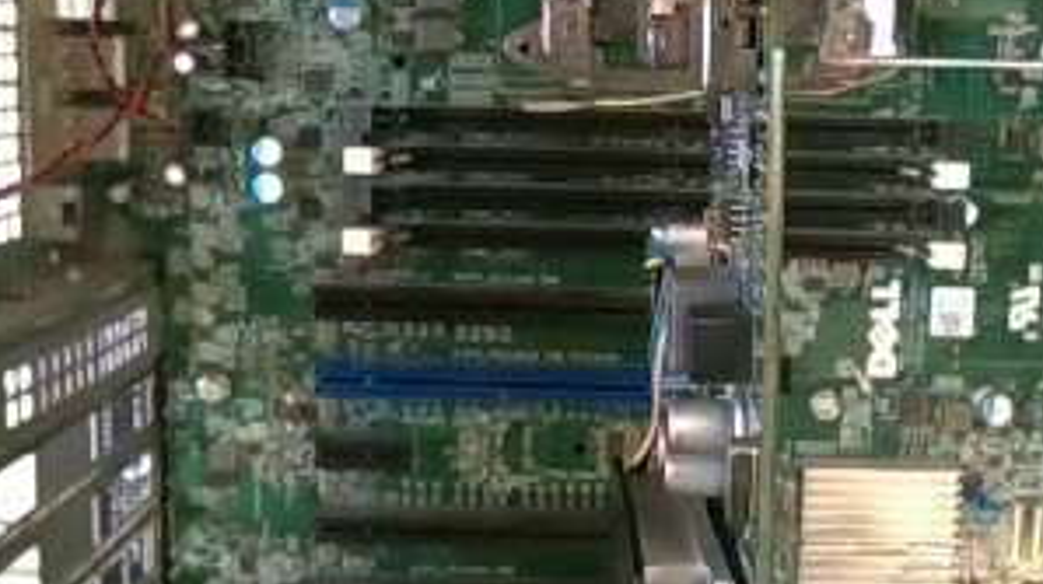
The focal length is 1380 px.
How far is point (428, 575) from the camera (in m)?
0.38
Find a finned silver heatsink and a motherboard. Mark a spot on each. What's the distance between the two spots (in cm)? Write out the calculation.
Finned silver heatsink: at (880, 522), depth ≈ 36.6 cm
Motherboard: at (589, 250), depth ≈ 36.1 cm
Gap across the image ≈ 10.6 cm
Depth gap = 36.6 - 36.1 = 0.5 cm
Distance = sqrt(gap across the image^2 + depth gap^2) = sqrt(10.6^2 + 0.5^2) = 10.6 cm
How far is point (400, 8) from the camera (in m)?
0.35
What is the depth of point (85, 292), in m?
0.33
